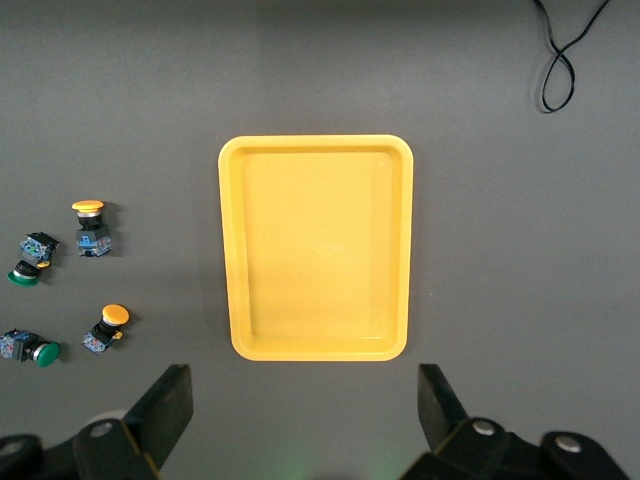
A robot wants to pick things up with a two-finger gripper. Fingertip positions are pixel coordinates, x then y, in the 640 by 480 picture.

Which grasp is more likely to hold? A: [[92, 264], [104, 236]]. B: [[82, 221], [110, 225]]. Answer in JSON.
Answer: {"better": "B", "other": "finger_hits_object"}

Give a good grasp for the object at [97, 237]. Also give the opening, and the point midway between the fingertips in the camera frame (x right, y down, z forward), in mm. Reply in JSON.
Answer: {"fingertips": [[77, 224], [117, 233]], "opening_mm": 62, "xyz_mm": [-339, -18, 579]}

